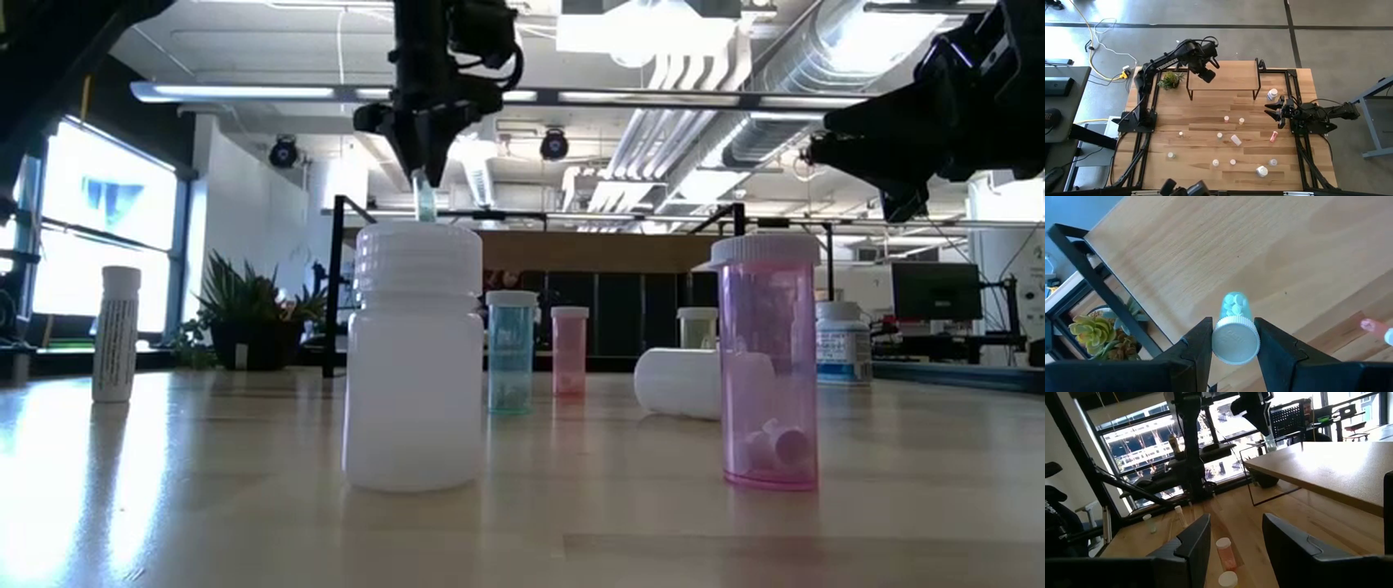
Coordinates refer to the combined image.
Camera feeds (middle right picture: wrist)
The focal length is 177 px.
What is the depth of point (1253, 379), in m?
0.343
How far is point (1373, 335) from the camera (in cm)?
30.6
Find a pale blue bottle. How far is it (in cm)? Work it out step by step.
Pixel: (1234, 326)
Endpoints: (1215, 328), (1256, 328)
Size in the image = 1256 - 1215 = 41 px
Actual size ~ 2.1 cm
Distance = focal length * actual size / size in the image = 177 * 2.1 / 41 = 9.1 cm
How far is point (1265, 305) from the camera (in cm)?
16.3
